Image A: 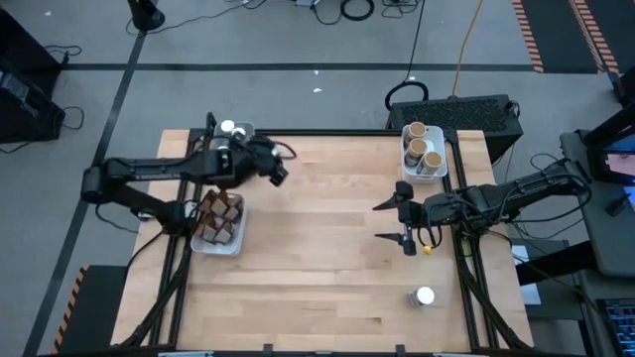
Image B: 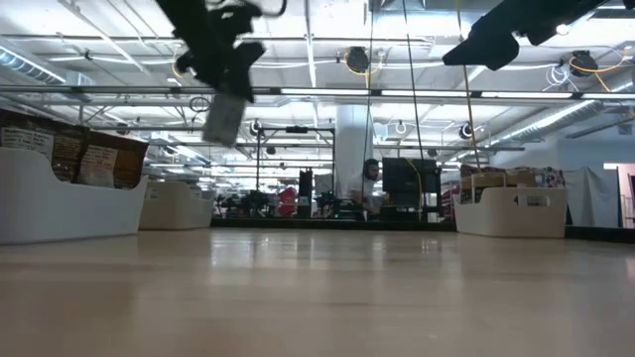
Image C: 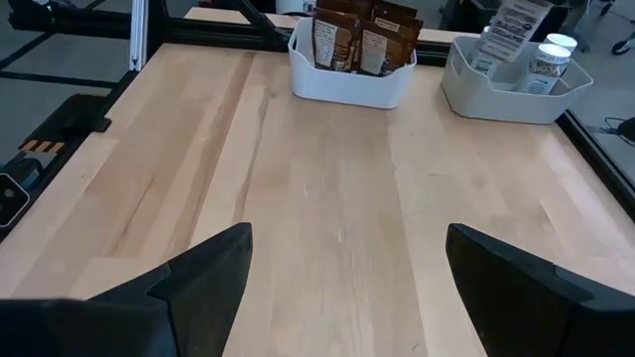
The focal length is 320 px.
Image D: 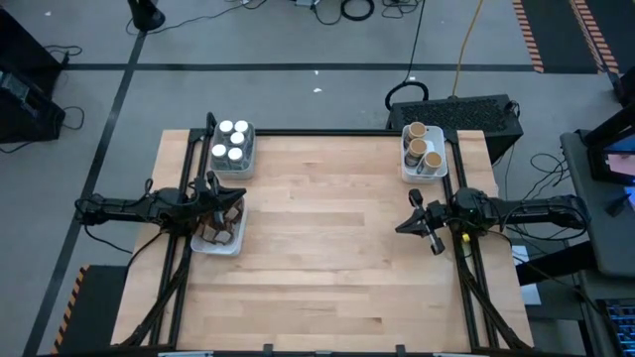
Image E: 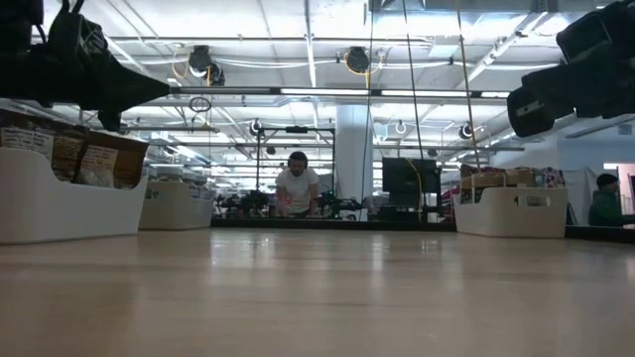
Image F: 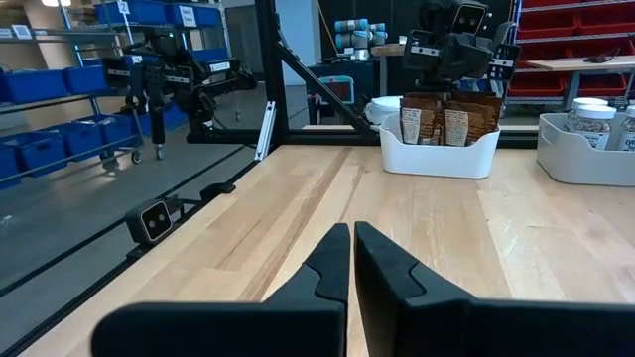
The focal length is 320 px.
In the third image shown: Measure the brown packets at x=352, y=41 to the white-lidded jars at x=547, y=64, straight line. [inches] 11.7 inches
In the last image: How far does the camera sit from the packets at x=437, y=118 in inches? 21.7 inches
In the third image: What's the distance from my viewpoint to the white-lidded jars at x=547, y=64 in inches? 18.9 inches
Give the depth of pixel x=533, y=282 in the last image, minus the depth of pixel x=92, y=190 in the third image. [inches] -2.3 inches
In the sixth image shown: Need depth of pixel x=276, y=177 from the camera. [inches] 24.2 inches
